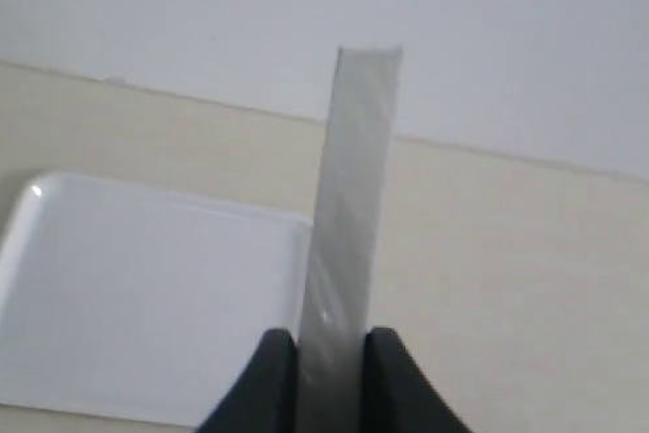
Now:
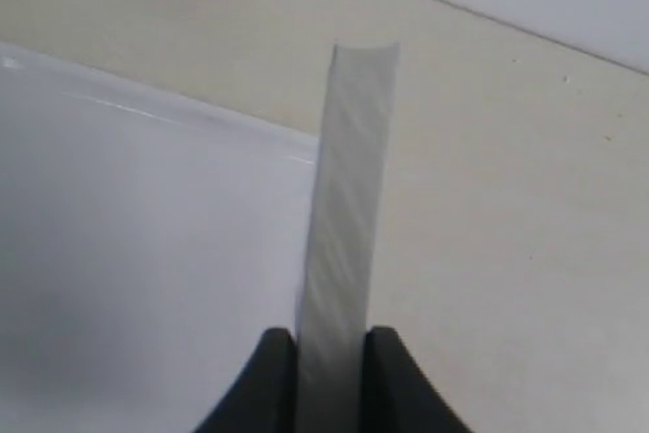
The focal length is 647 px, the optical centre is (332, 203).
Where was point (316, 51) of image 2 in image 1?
[280, 164]
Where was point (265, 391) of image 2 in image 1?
on the gripper
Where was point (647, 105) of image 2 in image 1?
[525, 176]
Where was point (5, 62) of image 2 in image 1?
[92, 187]
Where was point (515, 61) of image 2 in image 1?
[419, 157]
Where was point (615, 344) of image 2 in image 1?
[526, 338]
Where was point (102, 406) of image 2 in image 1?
[153, 381]
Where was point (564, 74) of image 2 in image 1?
[456, 162]
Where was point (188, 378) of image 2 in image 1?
[208, 364]
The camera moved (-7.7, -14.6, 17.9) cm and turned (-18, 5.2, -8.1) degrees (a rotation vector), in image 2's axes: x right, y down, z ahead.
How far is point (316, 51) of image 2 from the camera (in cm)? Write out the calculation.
Match in image 1: (280, 164)
Lens distortion: small
Corrected for the turn = (280, 164) rotated by (18, -5.2, 8.1) degrees = (236, -65)
Shift in y = -65 − 51 = -116 px
Pixels from centre = -65 − 203 = -268 px
Depth = (focal length × move down − pixels from centre × move ahead) / shift = (647 × (-14.6) − (-268) × 17.9) / (-116) = (-9446.2 − (-4797.2)) / (-116) = -4649 / (-116) = 40.1 cm
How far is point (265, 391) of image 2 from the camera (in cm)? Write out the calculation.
Match in image 1: it moves with the camera, so can't triangulate
Depth by eye ≈ 9.2 cm
